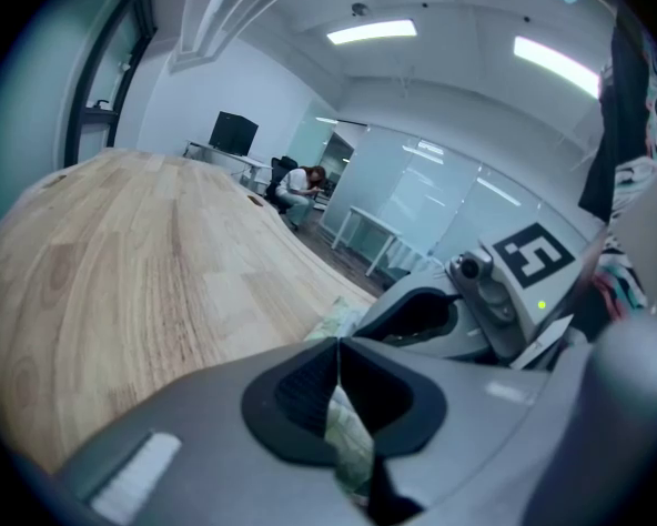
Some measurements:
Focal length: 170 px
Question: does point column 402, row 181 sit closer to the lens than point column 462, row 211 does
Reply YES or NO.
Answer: NO

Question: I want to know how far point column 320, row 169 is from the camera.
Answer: Roughly 2.18 m

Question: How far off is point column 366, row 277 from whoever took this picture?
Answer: Roughly 2.45 m

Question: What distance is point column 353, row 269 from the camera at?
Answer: Roughly 2.51 m

